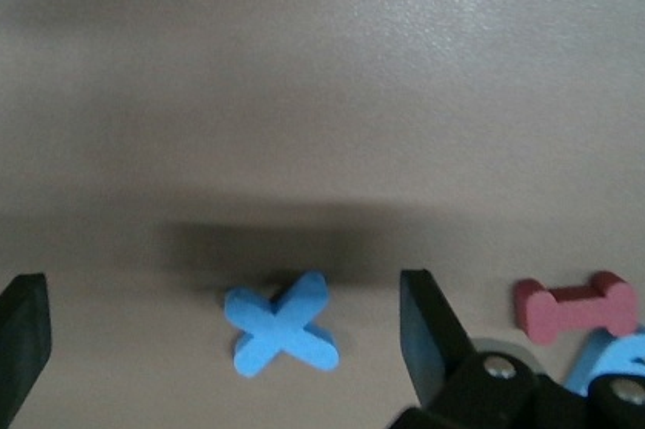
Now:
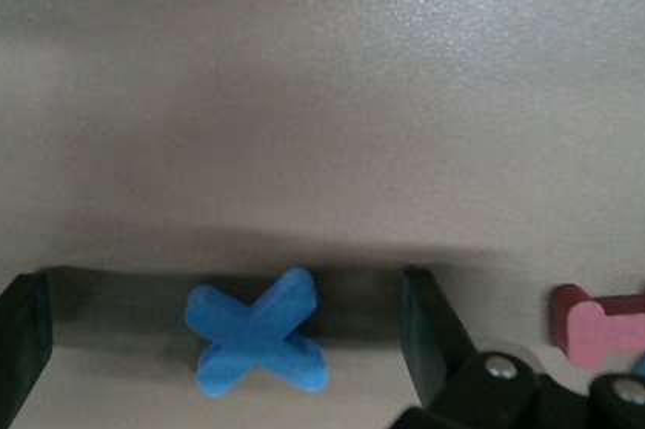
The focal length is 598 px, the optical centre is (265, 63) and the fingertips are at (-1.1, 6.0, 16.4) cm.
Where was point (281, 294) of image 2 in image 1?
[300, 294]
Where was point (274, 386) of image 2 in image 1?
[296, 365]
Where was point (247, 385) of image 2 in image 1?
[274, 364]
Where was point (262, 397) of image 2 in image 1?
[286, 374]
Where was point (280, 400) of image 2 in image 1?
[301, 377]
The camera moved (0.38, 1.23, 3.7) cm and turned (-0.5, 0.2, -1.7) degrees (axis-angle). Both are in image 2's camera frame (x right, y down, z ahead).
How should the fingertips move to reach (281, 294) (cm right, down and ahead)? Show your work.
Match in image 1: (300, 294)
Lens distortion: small
With the camera's turn undone = (300, 294) rotated by (0.5, -0.2, 1.7) degrees = (291, 289)
Disparity in x = 291 - 281 = 10 px
Pixels from centre = 291 - 265 = 26 px
Depth = (focal length × move right - pixels from centre × move ahead) / disparity = (598 × 0.38 - 26 × 3.7) / 10 = (227.24 - 96.2) / 10 = 131.04 / 10 = 13.1 cm
Right of the camera = (x - centre x) × depth / focal length = (281 - 265) × 13.1 / 598 = 0.4 cm
Down from the camera = (y - centre y) × depth / focal length = (294 - 63) × 13.1 / 598 = 5.1 cm
From the fingertips = (right, down, depth) - fingertips = (0.4, 5.1, 13.1) - (-1.1, 6.0, 16.4) = (1.5, -0.9, -3.3) cm
Between the fingers? maybe
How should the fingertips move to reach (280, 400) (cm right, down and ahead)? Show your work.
Match in image 1: (301, 377)
Lens distortion: small
With the camera's turn undone = (301, 377) rotated by (0.5, -0.2, 1.7) degrees = (290, 371)
Disparity in y = 371 - 400 = -29 px
Pixels from centre = 371 - 63 = 308 px
Depth = (focal length × move down - pixels from centre × move ahead) / disparity = (598 × 1.23 - 308 × 3.7) / (-29) = (735.54 - 1139.6) / (-29) = -404.06 / (-29) = 13.9 cm
Right of the camera = (x - centre x) × depth / focal length = (280 - 265) × 13.9 / 598 = 0.3 cm
Down from the camera = (y - centre y) × depth / focal length = (400 - 63) × 13.9 / 598 = 7.8 cm
From the fingertips = (right, down, depth) - fingertips = (0.3, 7.8, 13.9) - (-1.1, 6.0, 16.4) = (1.4, 1.8, -2.5) cm
Between the fingers? maybe
